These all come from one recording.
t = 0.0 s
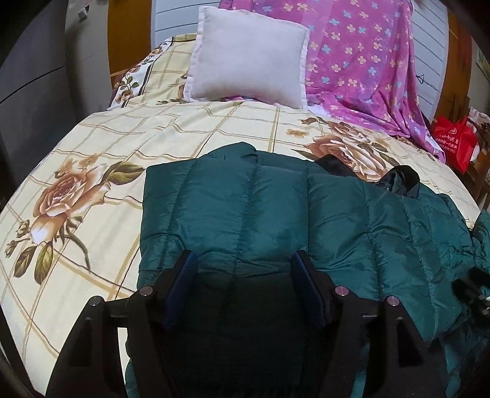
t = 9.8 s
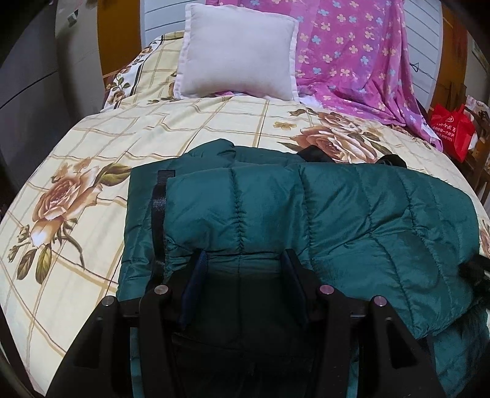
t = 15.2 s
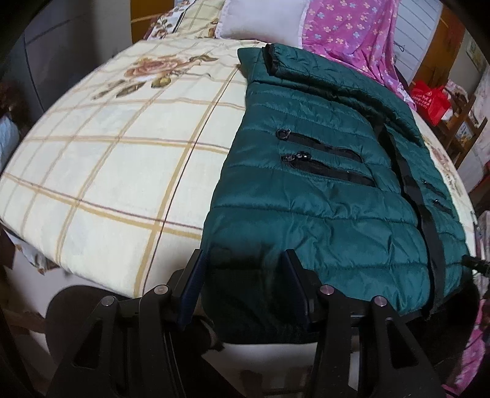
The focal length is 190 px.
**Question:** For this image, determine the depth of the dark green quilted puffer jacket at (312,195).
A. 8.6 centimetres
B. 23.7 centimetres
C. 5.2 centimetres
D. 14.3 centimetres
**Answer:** D. 14.3 centimetres

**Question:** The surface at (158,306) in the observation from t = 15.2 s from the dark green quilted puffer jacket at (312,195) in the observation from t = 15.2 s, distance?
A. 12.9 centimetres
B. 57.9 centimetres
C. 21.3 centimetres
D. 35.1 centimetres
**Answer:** A. 12.9 centimetres

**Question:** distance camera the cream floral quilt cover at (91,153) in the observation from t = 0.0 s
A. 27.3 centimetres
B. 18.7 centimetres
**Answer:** A. 27.3 centimetres

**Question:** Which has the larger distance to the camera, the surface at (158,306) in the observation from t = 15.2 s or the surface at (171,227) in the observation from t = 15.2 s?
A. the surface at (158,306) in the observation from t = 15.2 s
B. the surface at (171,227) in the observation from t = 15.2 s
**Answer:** B. the surface at (171,227) in the observation from t = 15.2 s

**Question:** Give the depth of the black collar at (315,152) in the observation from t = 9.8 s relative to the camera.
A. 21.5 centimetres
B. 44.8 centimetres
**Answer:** A. 21.5 centimetres

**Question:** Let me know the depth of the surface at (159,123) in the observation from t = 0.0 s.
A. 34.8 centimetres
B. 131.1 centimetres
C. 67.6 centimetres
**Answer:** A. 34.8 centimetres

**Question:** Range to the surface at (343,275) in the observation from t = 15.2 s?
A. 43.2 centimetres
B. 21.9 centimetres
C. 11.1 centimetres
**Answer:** C. 11.1 centimetres

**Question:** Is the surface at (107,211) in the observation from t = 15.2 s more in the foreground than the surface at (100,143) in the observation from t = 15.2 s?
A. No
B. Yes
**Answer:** B. Yes

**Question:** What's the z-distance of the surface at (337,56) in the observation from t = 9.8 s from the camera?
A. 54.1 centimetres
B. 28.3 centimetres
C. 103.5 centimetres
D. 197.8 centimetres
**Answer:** A. 54.1 centimetres

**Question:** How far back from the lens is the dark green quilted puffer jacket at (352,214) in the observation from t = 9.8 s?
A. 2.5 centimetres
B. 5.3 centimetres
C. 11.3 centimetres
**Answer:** C. 11.3 centimetres

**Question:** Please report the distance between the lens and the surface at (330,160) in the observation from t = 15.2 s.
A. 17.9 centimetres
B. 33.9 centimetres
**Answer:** A. 17.9 centimetres

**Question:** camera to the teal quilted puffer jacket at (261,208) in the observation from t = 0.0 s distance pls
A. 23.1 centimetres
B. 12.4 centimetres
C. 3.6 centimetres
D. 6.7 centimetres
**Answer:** B. 12.4 centimetres

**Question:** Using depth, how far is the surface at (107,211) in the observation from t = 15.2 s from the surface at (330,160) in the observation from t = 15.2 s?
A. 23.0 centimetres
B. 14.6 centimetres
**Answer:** A. 23.0 centimetres

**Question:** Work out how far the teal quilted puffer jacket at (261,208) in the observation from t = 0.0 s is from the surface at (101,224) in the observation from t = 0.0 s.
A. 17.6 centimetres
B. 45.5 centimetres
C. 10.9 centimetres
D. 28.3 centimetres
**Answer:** A. 17.6 centimetres

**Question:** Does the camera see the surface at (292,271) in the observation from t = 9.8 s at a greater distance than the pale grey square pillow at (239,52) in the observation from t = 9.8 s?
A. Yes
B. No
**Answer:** B. No

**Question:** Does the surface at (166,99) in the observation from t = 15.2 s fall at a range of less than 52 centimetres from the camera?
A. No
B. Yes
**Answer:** B. Yes

